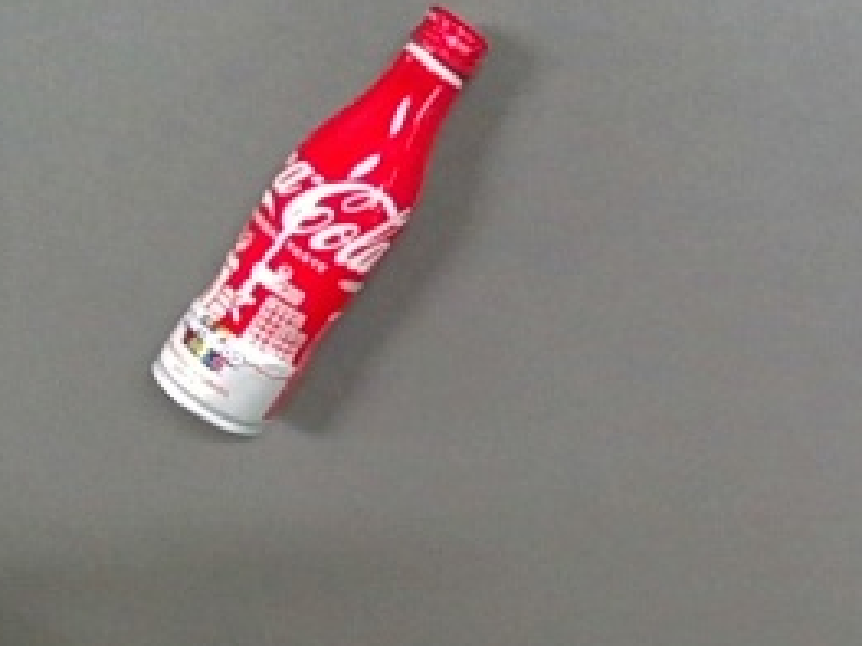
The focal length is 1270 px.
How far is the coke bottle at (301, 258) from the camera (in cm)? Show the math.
Physical span ~ 19.2 cm
Opposite edges: (196, 416), (460, 20)
Span in the image = sqrt((460 - 196)**2 + (416 - 20)**2) = 476 px
Distance = focal length * physical span / span in the image = 1270 * 19.2 / 476 = 51.2 cm
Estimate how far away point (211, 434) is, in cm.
55.4
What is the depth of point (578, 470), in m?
0.554
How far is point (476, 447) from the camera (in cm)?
55.3
